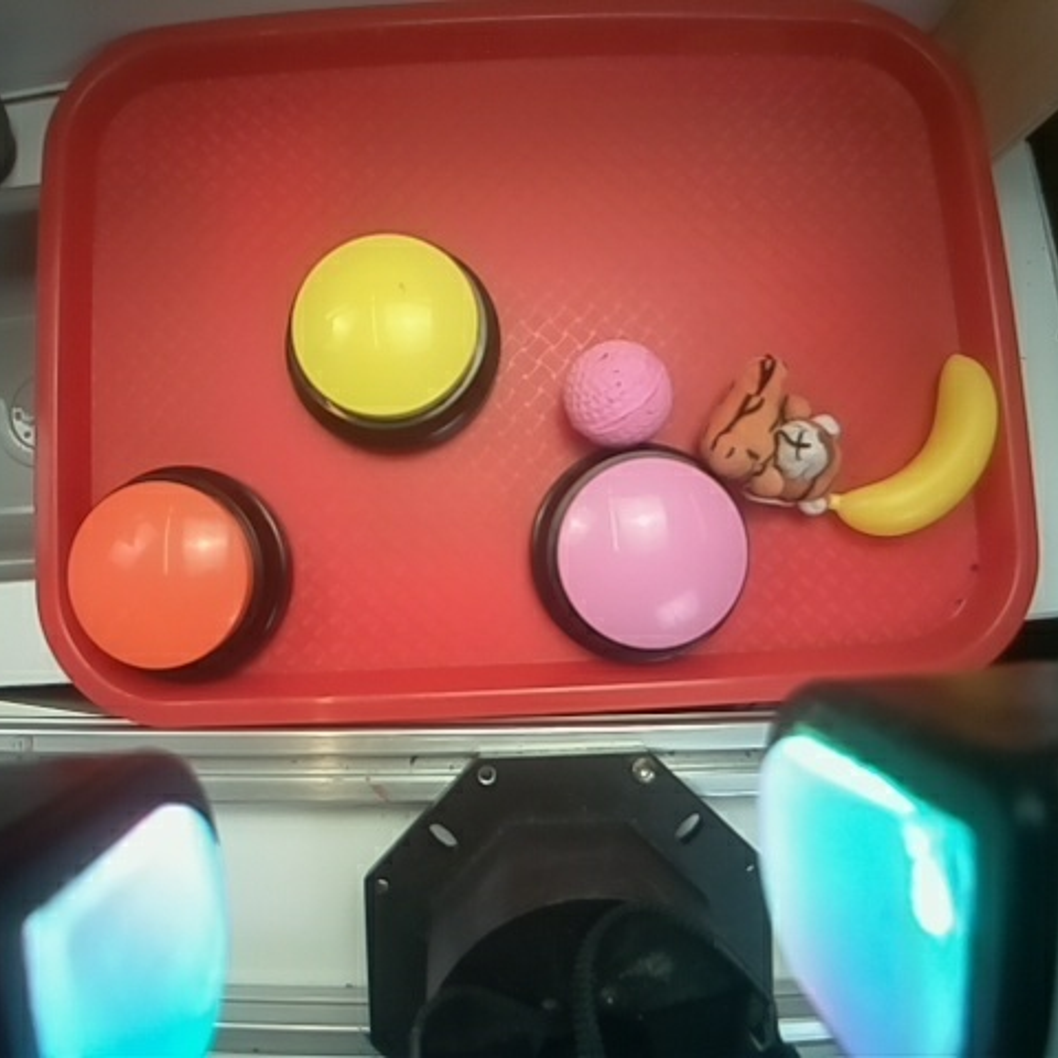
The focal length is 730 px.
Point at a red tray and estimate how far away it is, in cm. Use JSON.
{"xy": [490, 662], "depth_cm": 29.6}
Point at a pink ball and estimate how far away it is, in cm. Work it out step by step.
Pixel: (618, 393)
Opposite edges: (563, 393), (673, 393)
Span in pixels = 673 - 563 = 110 px
Physical span ≈ 4.1 cm
Distance = focal length * physical span / span in pixels = 730 * 4.1 / 110 = 27.2 cm
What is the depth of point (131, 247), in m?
0.308
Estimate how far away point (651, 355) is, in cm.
27.2
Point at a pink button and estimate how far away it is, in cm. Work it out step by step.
Pixel: (644, 547)
Opposite edges: (652, 455), (652, 649)
Span in pixels = 649 - 455 = 194 px
Physical span ≈ 7.2 cm
Distance = focal length * physical span / span in pixels = 730 * 7.2 / 194 = 27.1 cm
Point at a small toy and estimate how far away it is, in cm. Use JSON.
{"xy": [772, 439], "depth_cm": 27.4}
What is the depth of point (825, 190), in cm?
30.6
